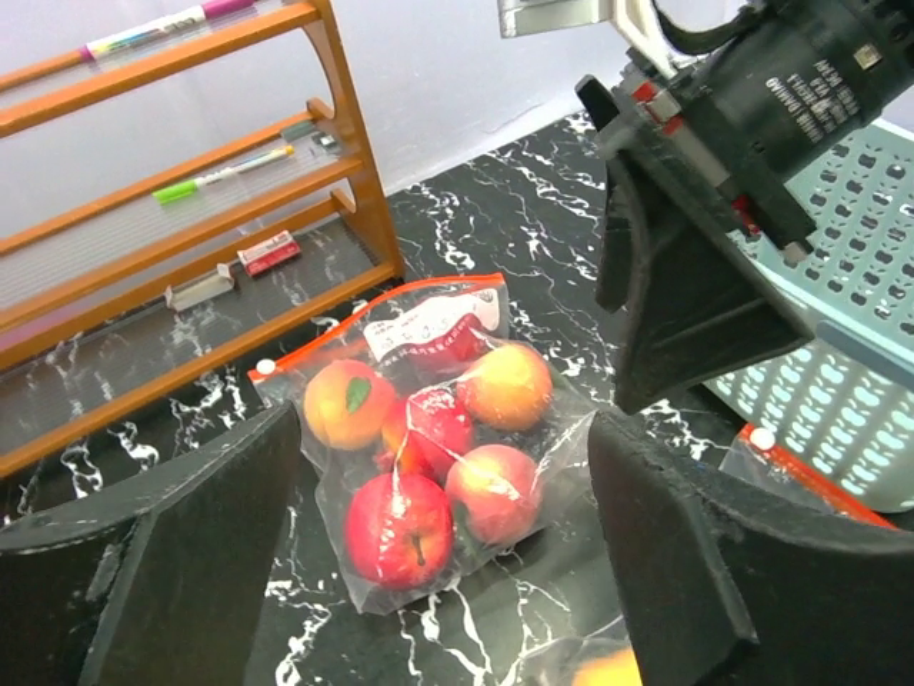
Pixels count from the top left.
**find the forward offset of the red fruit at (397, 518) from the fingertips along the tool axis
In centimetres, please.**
7.5 cm

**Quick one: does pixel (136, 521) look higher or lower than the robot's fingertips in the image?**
Lower

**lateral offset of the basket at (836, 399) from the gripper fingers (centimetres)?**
Right by 24.3 cm

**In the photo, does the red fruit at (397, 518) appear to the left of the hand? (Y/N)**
Y

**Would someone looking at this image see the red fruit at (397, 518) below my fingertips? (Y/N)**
Y

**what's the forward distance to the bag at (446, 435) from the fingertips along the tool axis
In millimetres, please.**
142 mm

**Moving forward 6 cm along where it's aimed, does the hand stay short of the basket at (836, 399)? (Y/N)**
Y

